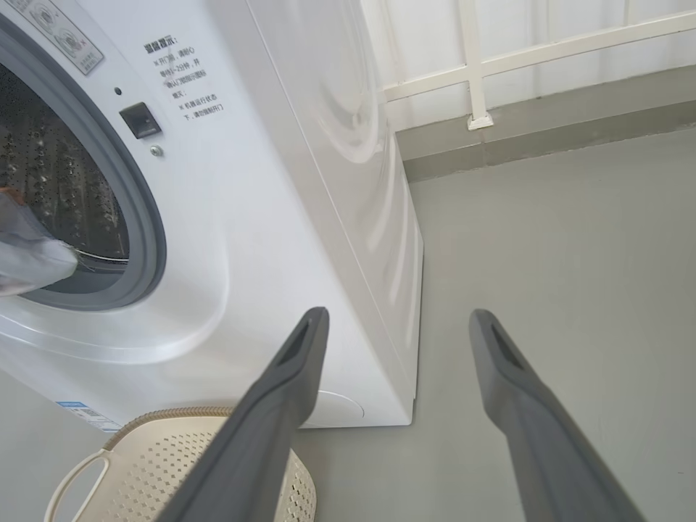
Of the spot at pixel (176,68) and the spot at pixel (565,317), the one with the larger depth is the spot at pixel (565,317).
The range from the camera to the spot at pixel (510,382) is 0.08 metres.
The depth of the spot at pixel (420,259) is 0.71 metres.
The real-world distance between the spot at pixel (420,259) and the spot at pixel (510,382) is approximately 0.64 metres.
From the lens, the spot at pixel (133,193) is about 0.31 metres away.
